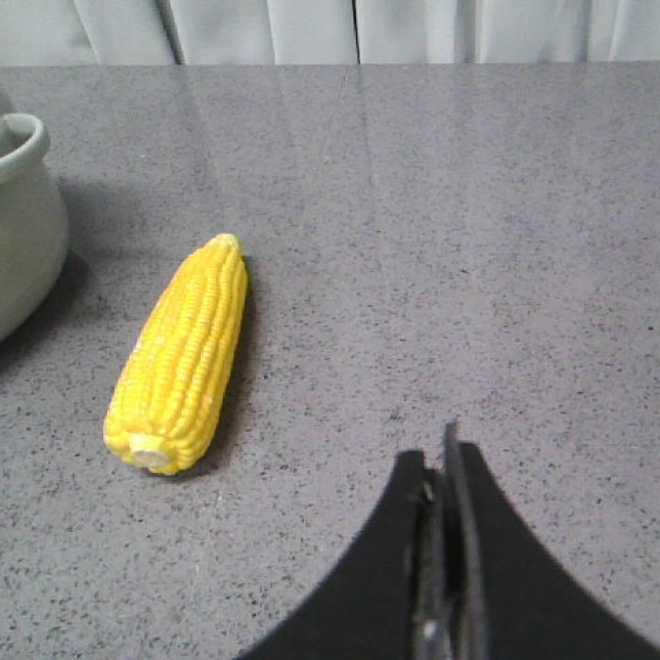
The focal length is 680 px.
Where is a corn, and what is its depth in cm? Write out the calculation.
Pixel: (164, 409)
Edges: (139, 335), (231, 366)
Apparent size = √((231 − 139)² + (366 − 335)²) = 97 px
Actual size ≈ 5.0 cm
Distance = focal length × actual size / apparent size = 680 × 5.0 / 97 = 35.1 cm
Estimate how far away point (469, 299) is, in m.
0.440
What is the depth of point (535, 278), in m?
0.454
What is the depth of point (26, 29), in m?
0.715
